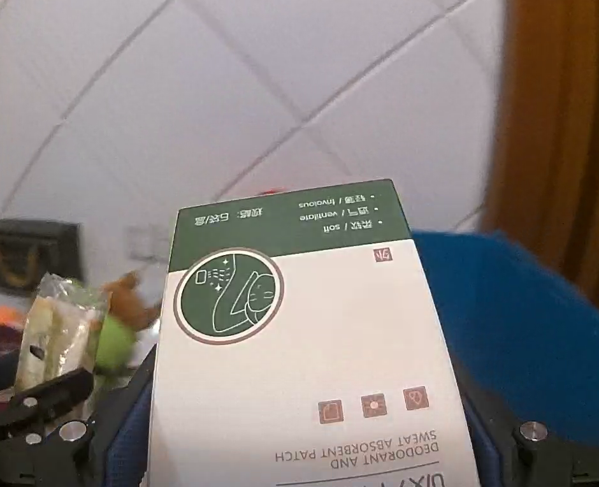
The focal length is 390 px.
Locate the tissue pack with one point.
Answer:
(57,326)

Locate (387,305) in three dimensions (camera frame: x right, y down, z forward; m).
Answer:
(0.022, 0.016, 0.096)

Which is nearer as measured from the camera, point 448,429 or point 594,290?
point 448,429

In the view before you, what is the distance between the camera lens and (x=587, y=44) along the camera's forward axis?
601 mm

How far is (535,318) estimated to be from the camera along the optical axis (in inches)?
18.65

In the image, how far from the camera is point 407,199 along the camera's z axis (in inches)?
33.99

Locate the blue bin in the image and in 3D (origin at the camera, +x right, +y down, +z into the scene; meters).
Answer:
(554,357), at (0.332, 0.150, 0.418)

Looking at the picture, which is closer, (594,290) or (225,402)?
(225,402)

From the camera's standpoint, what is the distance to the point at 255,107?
78.7 centimetres

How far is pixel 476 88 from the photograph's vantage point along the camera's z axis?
0.776 metres

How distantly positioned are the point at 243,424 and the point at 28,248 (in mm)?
950

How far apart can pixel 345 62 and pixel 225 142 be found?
305 mm

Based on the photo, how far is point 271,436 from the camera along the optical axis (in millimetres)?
79

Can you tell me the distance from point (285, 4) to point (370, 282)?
0.791 m

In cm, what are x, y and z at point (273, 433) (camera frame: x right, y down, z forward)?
(-0.6, 4.2, 8.0)

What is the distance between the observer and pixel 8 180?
0.821m

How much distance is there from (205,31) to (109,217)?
48.4 centimetres

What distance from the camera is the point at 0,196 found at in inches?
32.85
